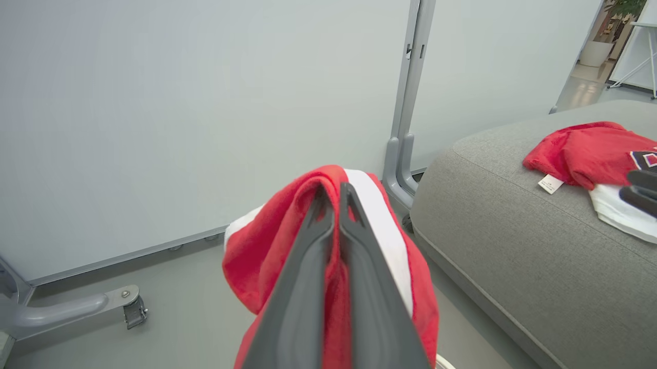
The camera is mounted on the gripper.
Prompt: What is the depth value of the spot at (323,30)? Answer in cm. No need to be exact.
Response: Roughly 53 cm.

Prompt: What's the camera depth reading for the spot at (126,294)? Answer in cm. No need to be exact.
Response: Roughly 49 cm.

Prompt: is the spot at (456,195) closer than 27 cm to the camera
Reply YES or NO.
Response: NO.

